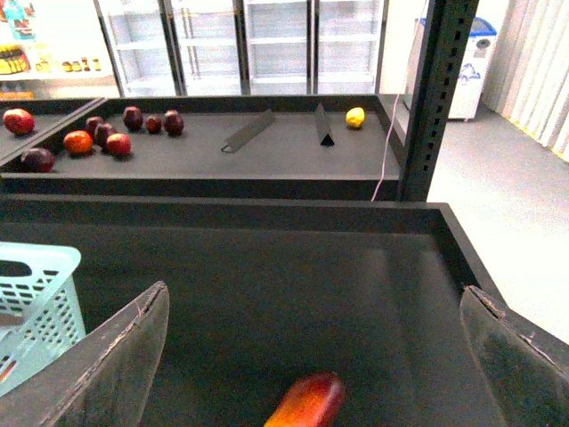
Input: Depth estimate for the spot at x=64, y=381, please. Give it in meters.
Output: 0.06 m
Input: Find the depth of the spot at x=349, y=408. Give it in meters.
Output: 0.46 m
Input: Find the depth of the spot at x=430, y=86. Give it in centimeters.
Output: 67 cm
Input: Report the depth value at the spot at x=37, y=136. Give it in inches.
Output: 46 in
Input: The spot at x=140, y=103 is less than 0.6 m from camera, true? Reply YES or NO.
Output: NO
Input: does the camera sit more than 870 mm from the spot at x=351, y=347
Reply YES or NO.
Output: NO
